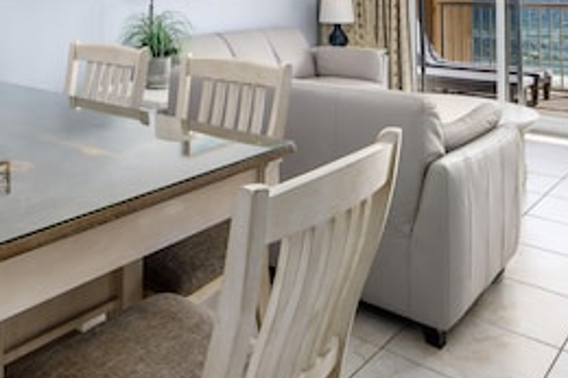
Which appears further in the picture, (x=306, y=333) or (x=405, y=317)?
(x=405, y=317)

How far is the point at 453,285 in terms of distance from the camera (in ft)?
7.92

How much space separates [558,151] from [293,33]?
7.07ft

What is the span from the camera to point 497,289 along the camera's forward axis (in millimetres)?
2973

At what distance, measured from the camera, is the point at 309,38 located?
252 inches

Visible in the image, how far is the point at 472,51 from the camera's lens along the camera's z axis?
6.27 m

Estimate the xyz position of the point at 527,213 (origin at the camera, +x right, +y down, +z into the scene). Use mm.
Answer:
(1246, 110, 3958)

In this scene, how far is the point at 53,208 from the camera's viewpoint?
109cm

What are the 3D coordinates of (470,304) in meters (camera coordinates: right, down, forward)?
(0.64, 0.41, 2.65)

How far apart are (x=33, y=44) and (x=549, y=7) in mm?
4697

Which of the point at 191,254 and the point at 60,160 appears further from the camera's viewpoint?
the point at 191,254

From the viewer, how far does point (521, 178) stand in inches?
119

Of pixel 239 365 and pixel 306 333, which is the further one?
pixel 306 333

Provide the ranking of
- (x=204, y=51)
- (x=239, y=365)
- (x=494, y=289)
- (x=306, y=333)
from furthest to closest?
(x=204, y=51) > (x=494, y=289) > (x=306, y=333) > (x=239, y=365)

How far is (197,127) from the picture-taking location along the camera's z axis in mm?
1712

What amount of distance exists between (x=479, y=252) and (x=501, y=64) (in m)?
3.75

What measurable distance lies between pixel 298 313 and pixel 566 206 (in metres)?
3.43

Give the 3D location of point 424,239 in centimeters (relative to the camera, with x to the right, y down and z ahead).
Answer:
(44, 16, 240)

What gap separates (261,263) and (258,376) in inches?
8.9

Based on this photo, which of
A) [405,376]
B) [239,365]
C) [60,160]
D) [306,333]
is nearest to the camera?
[239,365]

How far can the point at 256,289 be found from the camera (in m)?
0.84

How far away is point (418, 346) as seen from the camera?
2.50m

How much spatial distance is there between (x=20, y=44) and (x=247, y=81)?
214 centimetres
